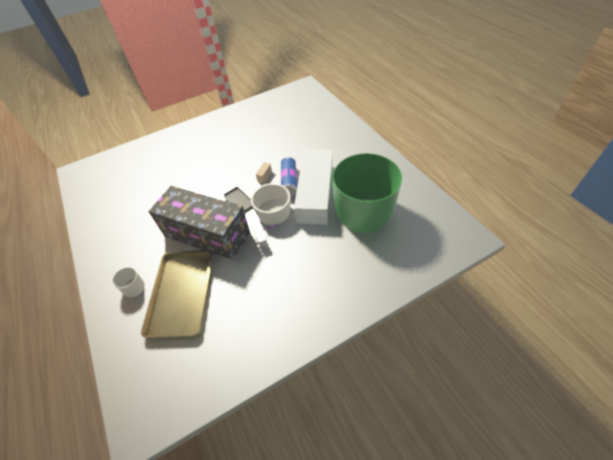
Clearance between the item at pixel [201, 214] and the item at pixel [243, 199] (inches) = 2 inches
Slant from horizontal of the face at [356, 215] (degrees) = 86°
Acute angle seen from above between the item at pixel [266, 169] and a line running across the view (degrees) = 67°
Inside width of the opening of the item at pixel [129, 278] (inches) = 2 inches
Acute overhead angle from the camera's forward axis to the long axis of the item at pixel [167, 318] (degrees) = 4°
